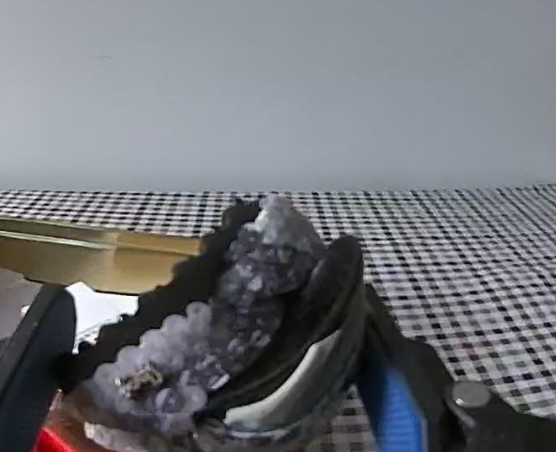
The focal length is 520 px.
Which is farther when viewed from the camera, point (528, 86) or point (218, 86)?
point (528, 86)

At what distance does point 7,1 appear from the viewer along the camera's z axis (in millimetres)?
432

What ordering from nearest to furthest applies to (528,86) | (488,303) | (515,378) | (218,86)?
(515,378), (488,303), (218,86), (528,86)

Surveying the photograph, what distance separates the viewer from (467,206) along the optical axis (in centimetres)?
51.8

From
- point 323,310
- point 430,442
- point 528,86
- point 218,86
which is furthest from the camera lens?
point 528,86

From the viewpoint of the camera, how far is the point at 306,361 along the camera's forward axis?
0.301ft

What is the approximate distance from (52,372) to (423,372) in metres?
0.072

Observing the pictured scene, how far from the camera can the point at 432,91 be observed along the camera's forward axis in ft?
1.718

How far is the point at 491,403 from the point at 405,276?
0.304 metres

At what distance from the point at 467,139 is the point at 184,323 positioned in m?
0.521

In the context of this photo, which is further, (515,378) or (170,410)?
(515,378)

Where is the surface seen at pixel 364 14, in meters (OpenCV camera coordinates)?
(0.091, -0.209, 0.484)

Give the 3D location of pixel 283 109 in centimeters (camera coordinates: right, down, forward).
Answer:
(0.6, -11.7, 51.3)

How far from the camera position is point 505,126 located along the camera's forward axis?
1.803 feet

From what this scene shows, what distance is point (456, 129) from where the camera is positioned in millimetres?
544

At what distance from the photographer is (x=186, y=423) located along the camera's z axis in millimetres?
85

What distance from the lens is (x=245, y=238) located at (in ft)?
0.374

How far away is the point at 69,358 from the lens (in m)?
0.097

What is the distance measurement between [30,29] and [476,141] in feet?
1.632

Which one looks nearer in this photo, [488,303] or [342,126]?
[488,303]

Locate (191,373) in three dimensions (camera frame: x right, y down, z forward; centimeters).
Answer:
(-1.5, 2.7, 9.1)

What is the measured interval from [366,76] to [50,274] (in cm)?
36.2

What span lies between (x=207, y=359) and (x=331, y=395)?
0.024m
